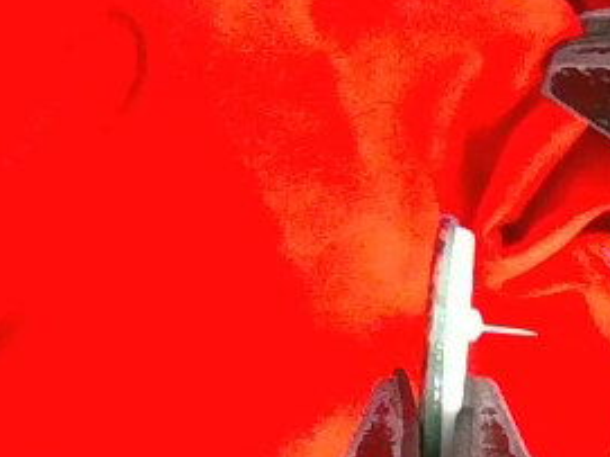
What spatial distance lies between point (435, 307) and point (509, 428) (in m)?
0.020

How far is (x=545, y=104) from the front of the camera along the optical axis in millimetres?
183

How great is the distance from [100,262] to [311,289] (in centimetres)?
3.9

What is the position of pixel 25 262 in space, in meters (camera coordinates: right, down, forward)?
(-0.041, 0.005, 0.153)

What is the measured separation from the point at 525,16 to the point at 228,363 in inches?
3.19

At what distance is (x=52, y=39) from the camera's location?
0.152 m

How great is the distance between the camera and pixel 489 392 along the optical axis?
0.137 metres

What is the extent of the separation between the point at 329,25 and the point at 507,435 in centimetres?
8.5

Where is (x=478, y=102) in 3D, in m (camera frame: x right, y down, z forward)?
(0.033, -0.024, 0.183)

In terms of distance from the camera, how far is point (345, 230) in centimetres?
18.1

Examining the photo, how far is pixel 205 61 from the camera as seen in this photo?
0.162 m

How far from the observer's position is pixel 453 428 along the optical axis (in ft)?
0.396

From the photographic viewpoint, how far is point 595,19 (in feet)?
0.555

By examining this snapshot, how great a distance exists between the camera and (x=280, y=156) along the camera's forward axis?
172 millimetres

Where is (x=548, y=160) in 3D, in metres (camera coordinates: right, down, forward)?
(0.047, -0.013, 0.184)

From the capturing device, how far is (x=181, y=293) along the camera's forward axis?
167mm

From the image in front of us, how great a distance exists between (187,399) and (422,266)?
0.176ft

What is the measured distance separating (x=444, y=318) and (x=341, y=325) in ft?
0.181
